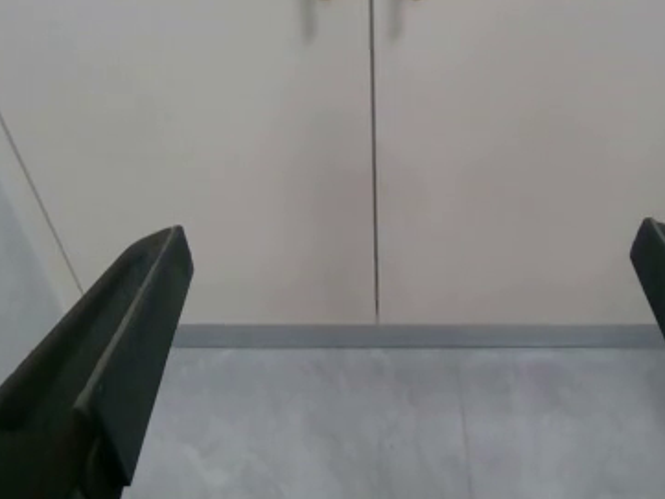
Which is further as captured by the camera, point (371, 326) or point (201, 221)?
point (371, 326)

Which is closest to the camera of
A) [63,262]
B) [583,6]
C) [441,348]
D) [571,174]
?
[583,6]

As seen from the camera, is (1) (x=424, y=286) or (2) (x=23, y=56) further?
(1) (x=424, y=286)

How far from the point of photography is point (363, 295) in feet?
2.75

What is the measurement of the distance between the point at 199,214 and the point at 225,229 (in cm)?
3.7

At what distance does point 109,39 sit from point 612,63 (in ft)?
1.65

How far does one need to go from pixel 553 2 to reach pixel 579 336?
0.57m

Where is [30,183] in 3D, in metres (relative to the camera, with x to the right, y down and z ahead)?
(-0.356, -0.078, 0.734)

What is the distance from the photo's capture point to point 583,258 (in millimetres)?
771

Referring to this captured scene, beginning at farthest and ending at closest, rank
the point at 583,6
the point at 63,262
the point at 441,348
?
the point at 441,348
the point at 63,262
the point at 583,6

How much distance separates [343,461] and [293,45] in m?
0.56

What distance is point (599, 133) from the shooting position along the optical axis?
64.8 cm

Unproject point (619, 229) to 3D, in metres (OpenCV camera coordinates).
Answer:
(0.360, -0.025, 0.733)

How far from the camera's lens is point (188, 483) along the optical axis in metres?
0.84

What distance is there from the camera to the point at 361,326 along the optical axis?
0.94 metres

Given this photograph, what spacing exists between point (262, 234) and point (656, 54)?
48.6 cm

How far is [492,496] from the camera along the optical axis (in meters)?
0.79

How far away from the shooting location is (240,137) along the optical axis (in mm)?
680

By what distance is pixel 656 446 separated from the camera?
82.4 centimetres

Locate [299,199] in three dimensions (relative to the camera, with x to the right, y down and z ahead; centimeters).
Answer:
(-3.9, -5.9, 73.5)

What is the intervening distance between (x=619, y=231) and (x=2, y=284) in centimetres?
76.0

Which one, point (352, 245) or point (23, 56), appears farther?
point (352, 245)

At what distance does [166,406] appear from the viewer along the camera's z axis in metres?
0.94
